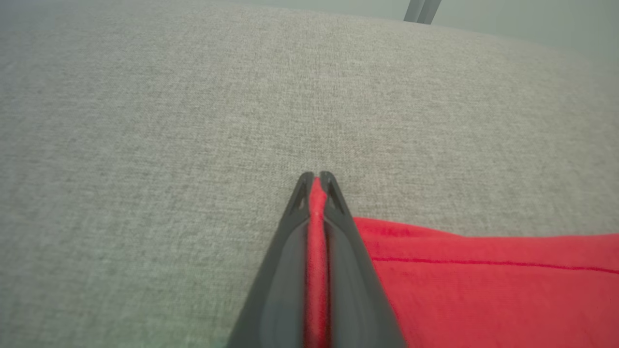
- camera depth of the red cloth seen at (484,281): 7.9 centimeters
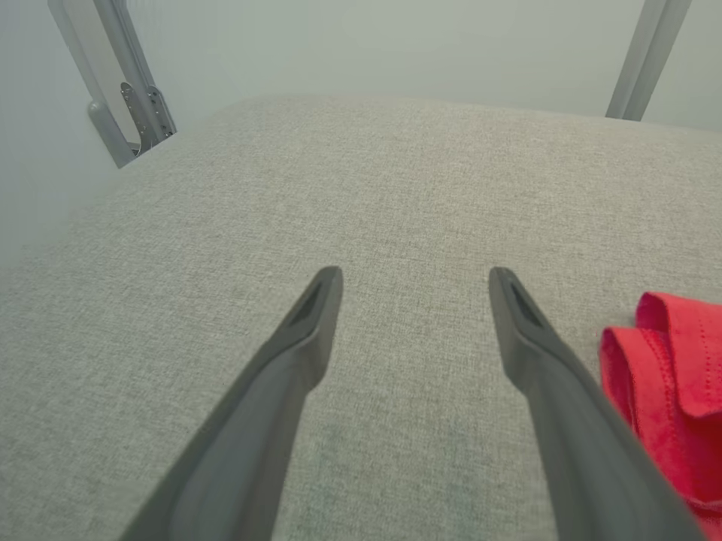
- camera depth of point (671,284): 17.3 centimeters
